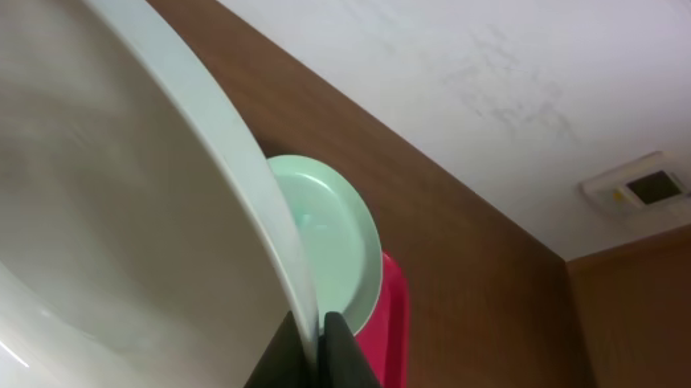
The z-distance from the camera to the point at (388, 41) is 21.7 in.
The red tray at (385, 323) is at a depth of 19.0 in.
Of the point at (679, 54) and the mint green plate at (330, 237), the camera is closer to the mint green plate at (330, 237).
